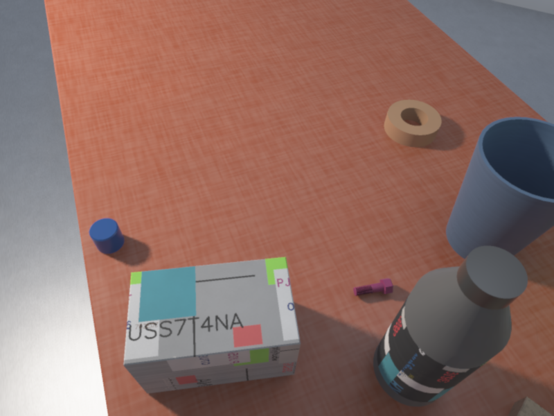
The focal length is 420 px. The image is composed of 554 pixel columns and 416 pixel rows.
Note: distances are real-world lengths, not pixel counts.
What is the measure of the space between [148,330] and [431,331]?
0.582ft

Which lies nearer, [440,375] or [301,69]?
[440,375]

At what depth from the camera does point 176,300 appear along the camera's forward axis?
294 millimetres

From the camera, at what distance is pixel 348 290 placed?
1.246ft

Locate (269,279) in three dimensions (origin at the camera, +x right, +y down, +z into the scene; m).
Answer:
(-0.006, 0.051, 0.306)

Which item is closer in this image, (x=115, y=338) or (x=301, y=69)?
(x=115, y=338)

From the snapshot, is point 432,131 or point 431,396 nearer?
point 431,396

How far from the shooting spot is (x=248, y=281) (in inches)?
12.00

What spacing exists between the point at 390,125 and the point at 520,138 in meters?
0.154

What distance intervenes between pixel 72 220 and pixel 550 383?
1197 mm

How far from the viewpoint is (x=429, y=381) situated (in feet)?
0.899

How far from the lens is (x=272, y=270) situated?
0.311 metres

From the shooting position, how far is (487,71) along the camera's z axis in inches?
23.15

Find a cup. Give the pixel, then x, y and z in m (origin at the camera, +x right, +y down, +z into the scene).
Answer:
[500, 201], at (0.170, -0.005, 0.323)

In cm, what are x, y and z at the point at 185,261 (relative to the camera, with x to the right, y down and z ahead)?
(-8.5, 4.9, 39.4)

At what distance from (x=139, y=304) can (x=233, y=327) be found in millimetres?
68

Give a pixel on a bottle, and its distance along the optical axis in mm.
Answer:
(449,326), 231 mm

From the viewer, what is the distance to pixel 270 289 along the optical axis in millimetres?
301

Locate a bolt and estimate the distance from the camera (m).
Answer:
[375, 288], 0.371 m

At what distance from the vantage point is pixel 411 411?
1.051ft
